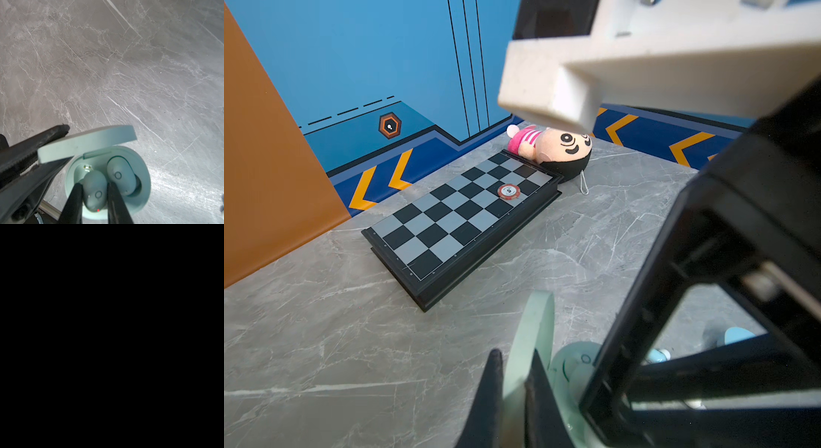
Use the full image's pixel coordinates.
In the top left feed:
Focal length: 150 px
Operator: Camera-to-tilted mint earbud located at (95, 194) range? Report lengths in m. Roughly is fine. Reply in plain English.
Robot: The estimated depth of the tilted mint earbud located at (95, 194) from the camera is 0.09 m.
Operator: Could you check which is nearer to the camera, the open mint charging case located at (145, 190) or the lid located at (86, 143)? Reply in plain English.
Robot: From the camera's viewpoint, the closer of the open mint charging case located at (145, 190) and the lid located at (86, 143) is the lid.
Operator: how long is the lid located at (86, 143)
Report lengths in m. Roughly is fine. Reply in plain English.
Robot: The actual length of the lid located at (86, 143) is close to 0.05 m.
